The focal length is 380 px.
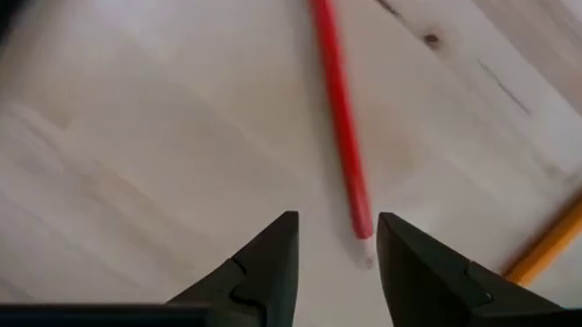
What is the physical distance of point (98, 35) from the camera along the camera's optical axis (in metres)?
0.139

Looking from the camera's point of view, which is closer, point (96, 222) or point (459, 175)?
point (459, 175)

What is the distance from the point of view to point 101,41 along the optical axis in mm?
140

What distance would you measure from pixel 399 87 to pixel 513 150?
0.163ft

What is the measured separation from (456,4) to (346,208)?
0.273 ft

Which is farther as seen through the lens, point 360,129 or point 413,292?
point 360,129

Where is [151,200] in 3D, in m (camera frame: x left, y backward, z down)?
(0.057, -0.157, 0.015)

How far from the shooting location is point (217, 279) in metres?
0.068

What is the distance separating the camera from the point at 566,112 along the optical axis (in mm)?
131

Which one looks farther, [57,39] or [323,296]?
[323,296]

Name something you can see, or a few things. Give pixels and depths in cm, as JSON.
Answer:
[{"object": "red pencil", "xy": [333, 82], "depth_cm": 13.5}]

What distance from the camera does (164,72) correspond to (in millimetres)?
141

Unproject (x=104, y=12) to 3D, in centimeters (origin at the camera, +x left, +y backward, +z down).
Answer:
(6.6, -13.7, -5.4)

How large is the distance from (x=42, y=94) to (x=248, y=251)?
0.118m

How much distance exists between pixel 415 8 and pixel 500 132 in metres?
0.055

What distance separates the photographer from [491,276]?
6.7 centimetres

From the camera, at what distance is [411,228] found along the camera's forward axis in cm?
9.2

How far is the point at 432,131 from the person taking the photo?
0.137m
